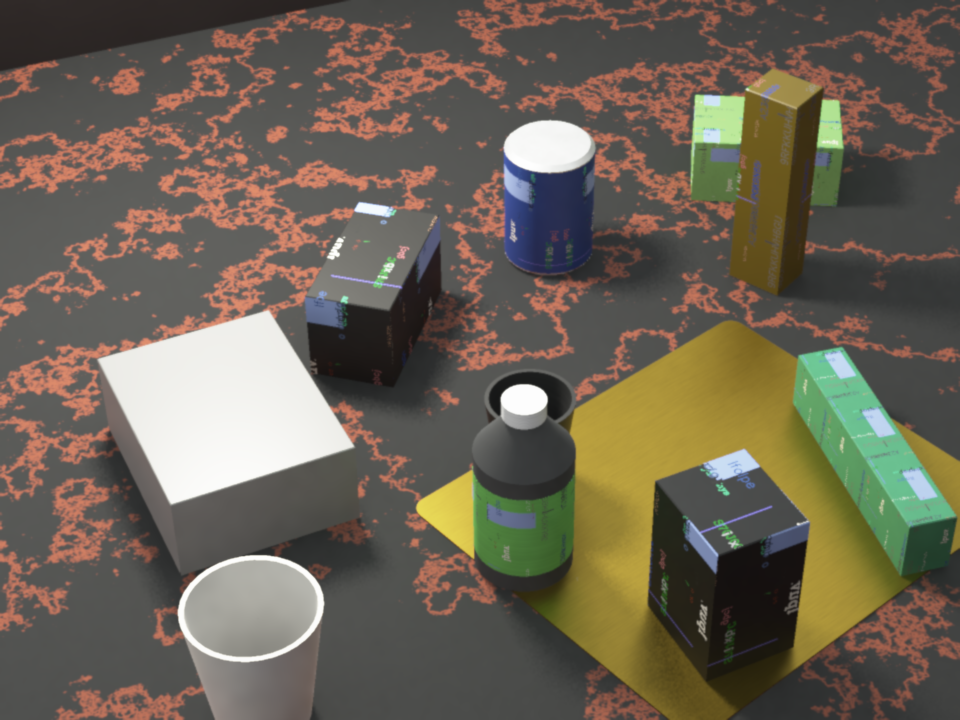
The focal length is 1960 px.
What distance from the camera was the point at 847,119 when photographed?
1.819m

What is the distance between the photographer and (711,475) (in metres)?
1.271

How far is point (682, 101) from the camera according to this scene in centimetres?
184.6

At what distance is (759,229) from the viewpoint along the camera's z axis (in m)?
1.586

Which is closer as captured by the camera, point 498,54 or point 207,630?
point 207,630

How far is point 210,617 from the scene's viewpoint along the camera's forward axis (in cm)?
125.1

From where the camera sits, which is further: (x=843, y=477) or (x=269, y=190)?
(x=269, y=190)

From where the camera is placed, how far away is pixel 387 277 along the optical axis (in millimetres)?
1510

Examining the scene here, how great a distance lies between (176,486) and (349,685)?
0.183m

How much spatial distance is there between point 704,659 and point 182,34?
957mm

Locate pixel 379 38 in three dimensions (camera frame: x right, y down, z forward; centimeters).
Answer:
(-9.9, -31.8, 194.2)

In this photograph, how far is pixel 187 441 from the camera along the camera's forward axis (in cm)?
137.8

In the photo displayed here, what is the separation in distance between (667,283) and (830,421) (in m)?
0.241

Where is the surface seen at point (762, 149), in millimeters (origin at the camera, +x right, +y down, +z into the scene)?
(222, -165, 1541)

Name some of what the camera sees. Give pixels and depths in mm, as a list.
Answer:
- box [775, 180]: 1548 mm

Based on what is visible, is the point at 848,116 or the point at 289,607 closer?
the point at 289,607

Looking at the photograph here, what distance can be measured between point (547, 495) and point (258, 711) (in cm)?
23.7

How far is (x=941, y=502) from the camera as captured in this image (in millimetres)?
1349
